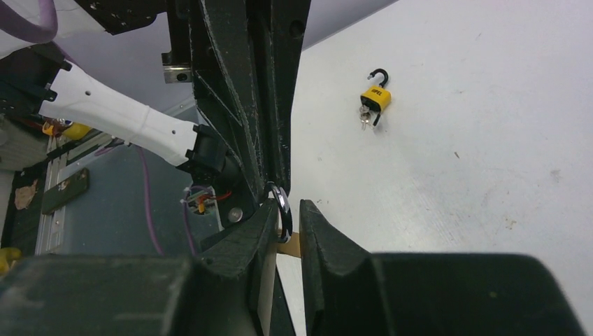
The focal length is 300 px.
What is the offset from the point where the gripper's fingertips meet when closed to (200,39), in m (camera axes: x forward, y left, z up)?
(0.002, 0.044, 0.082)

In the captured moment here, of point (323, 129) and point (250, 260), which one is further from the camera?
point (323, 129)

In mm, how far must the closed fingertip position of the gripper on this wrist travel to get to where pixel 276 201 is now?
11

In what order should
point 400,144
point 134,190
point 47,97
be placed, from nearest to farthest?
point 47,97, point 400,144, point 134,190

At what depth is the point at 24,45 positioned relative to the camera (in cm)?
29.9

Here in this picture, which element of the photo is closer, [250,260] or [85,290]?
[85,290]

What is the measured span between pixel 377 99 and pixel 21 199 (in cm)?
278.4

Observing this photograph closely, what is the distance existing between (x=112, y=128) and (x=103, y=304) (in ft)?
1.539

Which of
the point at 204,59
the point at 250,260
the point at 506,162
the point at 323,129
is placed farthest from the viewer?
the point at 323,129

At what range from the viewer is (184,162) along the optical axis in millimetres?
496

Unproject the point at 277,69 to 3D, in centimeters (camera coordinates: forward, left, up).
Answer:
(14.0, 0.8, 4.5)

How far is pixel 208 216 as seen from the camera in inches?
23.99

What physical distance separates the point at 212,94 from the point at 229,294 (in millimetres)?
135

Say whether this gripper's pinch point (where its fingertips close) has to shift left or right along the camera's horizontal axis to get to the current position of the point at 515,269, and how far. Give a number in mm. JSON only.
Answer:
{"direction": "right", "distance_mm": 28}

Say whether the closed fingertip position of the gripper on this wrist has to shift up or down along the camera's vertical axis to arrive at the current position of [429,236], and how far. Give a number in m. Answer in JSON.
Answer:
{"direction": "down", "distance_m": 0.086}

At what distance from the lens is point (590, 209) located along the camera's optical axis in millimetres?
399

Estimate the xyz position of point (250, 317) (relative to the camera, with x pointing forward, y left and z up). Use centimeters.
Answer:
(6.5, 0.9, -3.2)

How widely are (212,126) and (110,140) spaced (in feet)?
2.575

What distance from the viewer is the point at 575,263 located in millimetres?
381

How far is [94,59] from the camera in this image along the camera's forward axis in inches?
24.81

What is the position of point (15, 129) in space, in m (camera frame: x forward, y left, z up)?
(2.122, 1.973, 0.271)

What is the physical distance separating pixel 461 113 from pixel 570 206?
202 mm

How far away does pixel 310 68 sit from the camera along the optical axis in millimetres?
681

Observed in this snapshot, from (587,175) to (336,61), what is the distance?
18.42 inches

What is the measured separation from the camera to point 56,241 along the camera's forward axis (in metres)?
0.731

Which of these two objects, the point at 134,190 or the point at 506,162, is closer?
the point at 506,162

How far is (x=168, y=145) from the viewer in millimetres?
472
